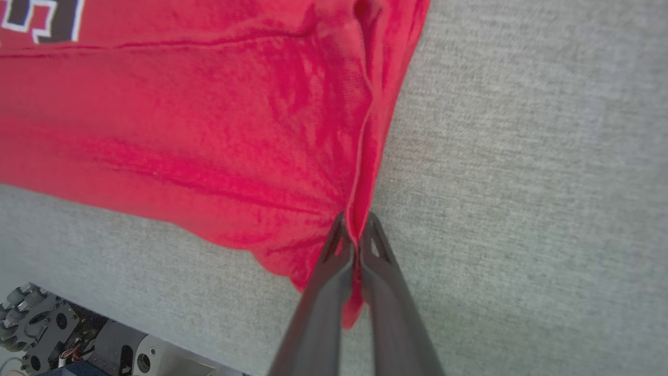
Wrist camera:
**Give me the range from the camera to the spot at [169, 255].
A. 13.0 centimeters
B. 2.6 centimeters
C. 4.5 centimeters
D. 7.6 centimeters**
A. 13.0 centimeters

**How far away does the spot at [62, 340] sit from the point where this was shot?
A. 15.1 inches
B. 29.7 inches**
A. 15.1 inches

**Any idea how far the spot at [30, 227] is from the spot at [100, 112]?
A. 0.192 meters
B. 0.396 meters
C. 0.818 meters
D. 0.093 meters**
D. 0.093 meters

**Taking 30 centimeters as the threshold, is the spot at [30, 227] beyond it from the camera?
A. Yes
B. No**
B. No

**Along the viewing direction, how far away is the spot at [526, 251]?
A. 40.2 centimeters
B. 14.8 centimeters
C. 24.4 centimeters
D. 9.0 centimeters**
D. 9.0 centimeters

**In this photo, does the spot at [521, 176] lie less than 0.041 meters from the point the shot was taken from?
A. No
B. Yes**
A. No

